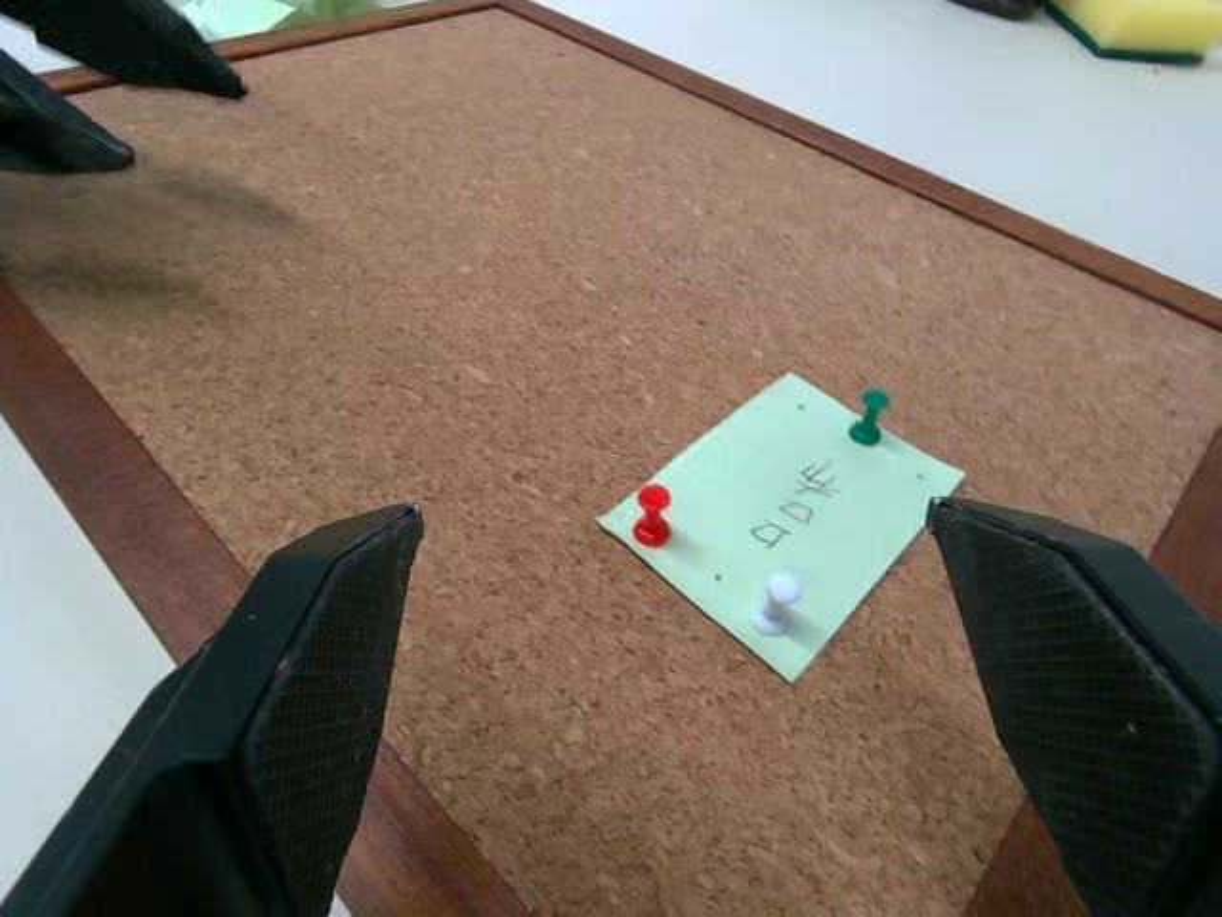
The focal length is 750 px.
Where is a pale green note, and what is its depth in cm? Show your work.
Position in the image: (774, 491)
Endpoints: (705, 435), (877, 580)
Size in pixels = sqrt((877 - 705)**2 + (580 - 435)**2) = 225 px
Actual size ~ 5.1 cm
Depth = focal length * actual size / size in pixels = 750 * 5.1 / 225 = 17.0 cm
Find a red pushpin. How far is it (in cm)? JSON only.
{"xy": [652, 530], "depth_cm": 15.8}
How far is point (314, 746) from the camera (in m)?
0.068
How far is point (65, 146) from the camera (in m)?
0.188
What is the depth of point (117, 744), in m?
0.058
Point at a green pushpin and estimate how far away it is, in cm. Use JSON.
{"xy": [863, 430], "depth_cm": 18.2}
